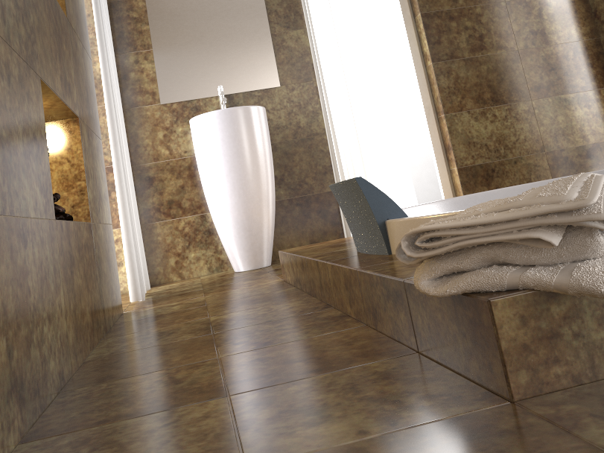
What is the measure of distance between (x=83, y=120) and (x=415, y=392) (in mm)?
1678

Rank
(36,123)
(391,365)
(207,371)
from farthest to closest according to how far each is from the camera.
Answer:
(36,123) → (207,371) → (391,365)

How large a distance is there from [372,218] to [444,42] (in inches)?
115

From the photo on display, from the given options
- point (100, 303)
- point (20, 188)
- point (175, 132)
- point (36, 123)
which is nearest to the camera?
point (20, 188)

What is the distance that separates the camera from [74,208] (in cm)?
214

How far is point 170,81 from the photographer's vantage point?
394 cm

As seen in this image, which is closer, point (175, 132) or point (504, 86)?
point (175, 132)

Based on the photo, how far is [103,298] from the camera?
2.23 m

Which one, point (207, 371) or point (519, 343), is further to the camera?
point (207, 371)

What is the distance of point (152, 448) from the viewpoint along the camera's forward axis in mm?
953

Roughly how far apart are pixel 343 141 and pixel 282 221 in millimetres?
629

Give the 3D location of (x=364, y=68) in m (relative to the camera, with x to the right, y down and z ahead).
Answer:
(0.41, -1.02, 4.12)

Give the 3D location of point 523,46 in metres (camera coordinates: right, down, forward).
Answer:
(1.53, -1.23, 4.35)

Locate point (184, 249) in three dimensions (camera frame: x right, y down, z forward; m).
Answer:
(-0.71, 0.13, 3.96)

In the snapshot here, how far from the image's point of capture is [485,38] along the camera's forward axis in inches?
170

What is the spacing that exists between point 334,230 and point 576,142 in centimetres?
178

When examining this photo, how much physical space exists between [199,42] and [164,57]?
241 mm

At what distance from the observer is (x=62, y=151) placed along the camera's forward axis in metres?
2.13

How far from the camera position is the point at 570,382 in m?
0.89

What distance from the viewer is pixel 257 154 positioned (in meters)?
3.63

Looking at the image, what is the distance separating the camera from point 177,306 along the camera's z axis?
102 inches

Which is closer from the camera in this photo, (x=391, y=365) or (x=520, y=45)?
(x=391, y=365)

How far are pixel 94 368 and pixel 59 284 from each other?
223 millimetres
